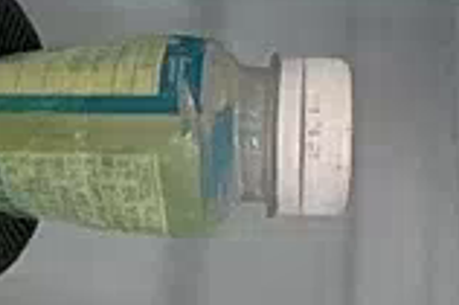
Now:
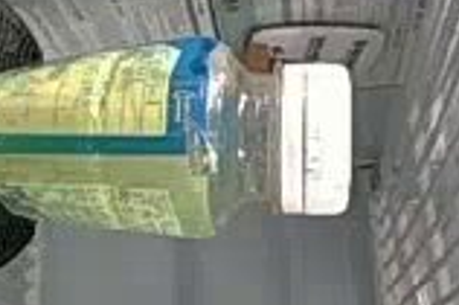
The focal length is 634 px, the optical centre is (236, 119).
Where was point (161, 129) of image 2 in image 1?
moved
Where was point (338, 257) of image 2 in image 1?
[448, 112]
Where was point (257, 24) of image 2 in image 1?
out of view
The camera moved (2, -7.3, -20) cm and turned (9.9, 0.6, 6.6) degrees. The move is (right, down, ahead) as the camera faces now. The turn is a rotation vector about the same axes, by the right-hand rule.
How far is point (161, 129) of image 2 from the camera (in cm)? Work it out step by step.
Same point in image 1: it moved, so can't triangulate
Depth ≈ 14.8 cm
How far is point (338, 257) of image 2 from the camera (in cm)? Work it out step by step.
Same point in image 1: (448, 112)
Lens distortion: small
Corrected for the turn = (448, 112) rotated by (-9.9, -0.6, -6.6) degrees = (447, 198)
Shift in x = 447 - 338 = 109 px
Pixels from centre = 447 - 236 = 211 px
Depth = (focal length * move right - pixels from centre * move ahead) / shift = (634 * 2 - 211 * (-20)) / 109 = (1268 - (-4220)) / 109 = 5488 / 109 = 50.3 cm
